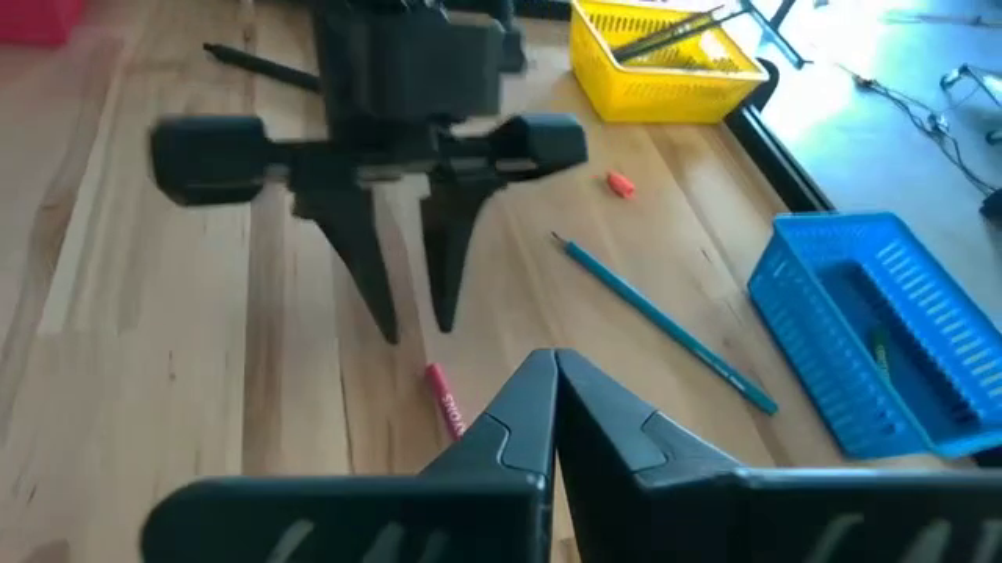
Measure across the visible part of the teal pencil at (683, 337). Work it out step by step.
Actual span: about 17.1 cm
Edges: (554, 233), (775, 412)
Apparent span = sqrt((775 - 554)^2 + (412 - 233)^2) = 284 px
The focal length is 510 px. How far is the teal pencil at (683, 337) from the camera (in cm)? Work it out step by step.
Distance = focal length * actual span / apparent span = 510 * 17.1 / 284 = 30.7 cm
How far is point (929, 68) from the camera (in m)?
2.940
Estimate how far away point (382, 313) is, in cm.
24.8
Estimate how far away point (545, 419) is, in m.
0.072
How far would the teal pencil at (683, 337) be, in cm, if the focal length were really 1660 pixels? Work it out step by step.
Distance = focal length * actual span / apparent span = 1660 * 17.1 / 284 = 100.0 cm
